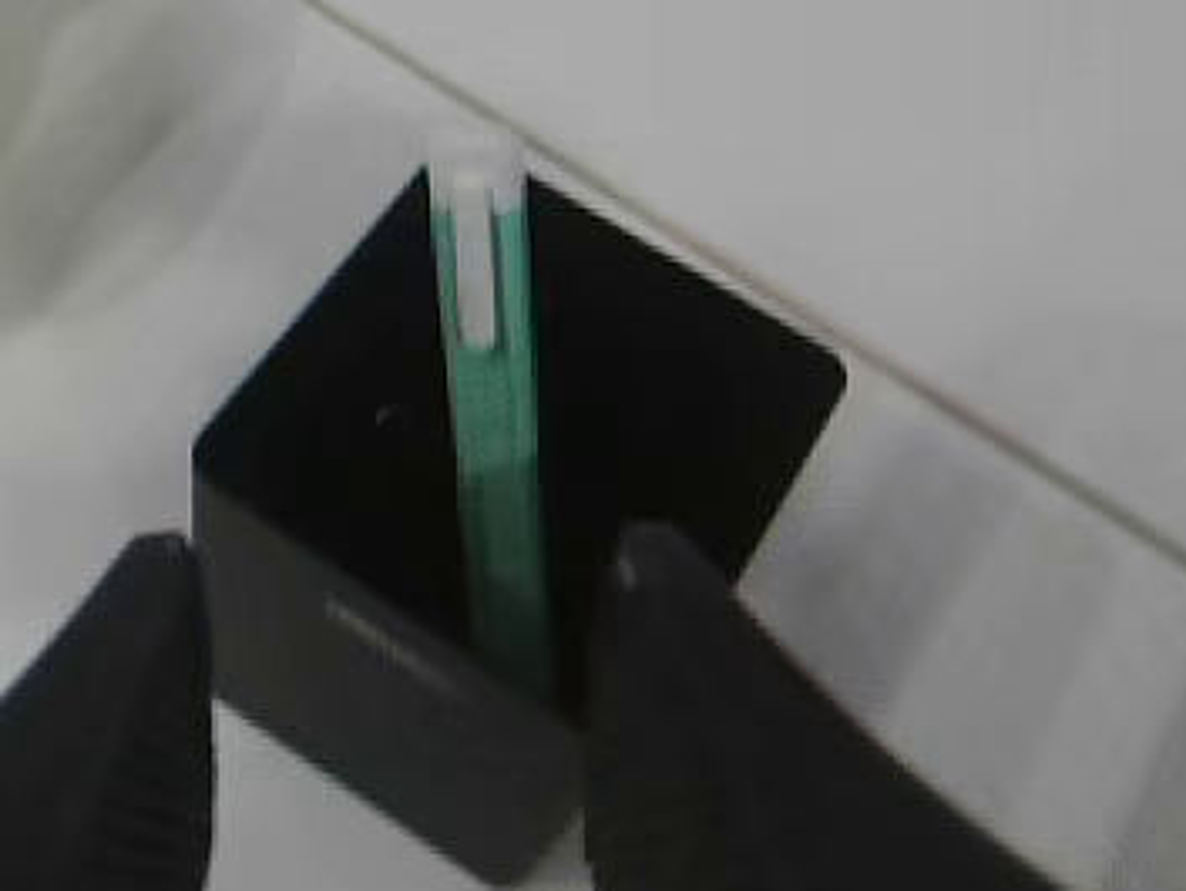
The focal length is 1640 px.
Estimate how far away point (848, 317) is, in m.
0.37
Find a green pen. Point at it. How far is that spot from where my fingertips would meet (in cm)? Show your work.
Where the fingertips would meet: pixel (393, 577), depth ≈ 12.1 cm
Green pen: pixel (482, 186), depth ≈ 24.5 cm
Ahead = object depth - fingertip depth = 24.5 - 12.1 = 12.4 cm
Right of the fingertips ≈ 1.2 cm
Down from the fingertips ≈ -3.2 cm
Distance = √(ahead² + right² + down²) = √(12.4² + 1.2² + (-3.2)²) = 12.9 cm
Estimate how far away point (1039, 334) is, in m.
0.38
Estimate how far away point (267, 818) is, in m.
0.31
